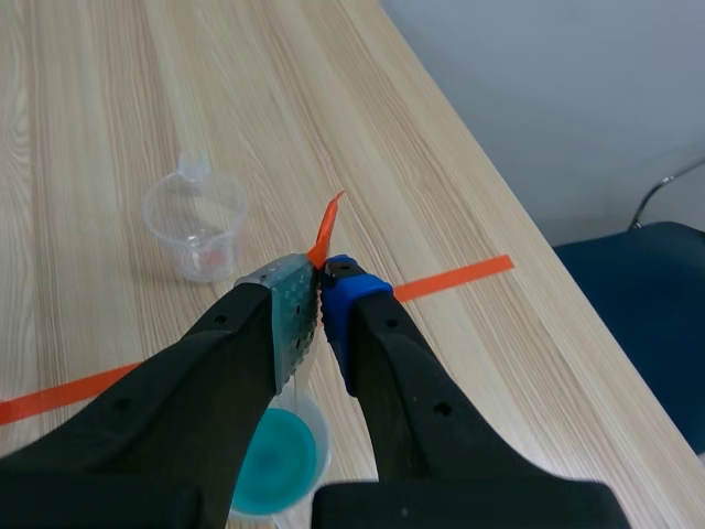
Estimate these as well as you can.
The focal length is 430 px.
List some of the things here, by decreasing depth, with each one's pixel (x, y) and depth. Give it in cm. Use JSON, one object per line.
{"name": "dark blue chair", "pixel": [647, 284], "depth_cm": 82.0}
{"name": "orange tape strip", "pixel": [446, 280], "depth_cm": 49.3}
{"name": "clear plastic cup", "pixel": [197, 212], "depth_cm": 44.9}
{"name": "orange tape strip", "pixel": [77, 390], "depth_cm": 38.1}
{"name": "clear plastic cup", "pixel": [288, 456], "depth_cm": 36.6}

